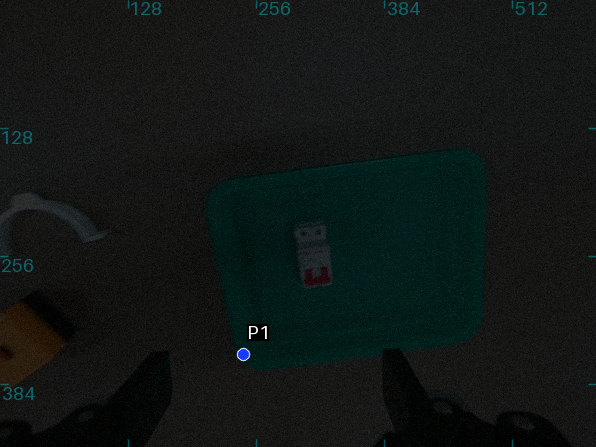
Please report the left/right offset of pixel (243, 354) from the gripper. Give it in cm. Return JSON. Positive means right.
{"right_cm": -6.2}
